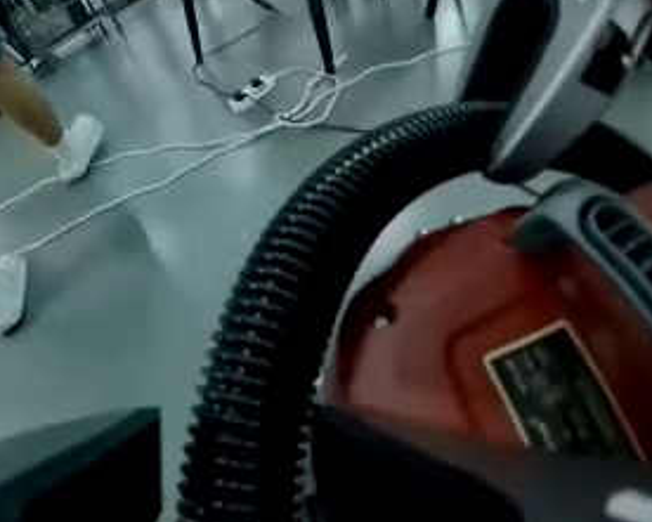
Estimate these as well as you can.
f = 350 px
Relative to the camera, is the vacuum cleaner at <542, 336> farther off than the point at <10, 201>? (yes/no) No.
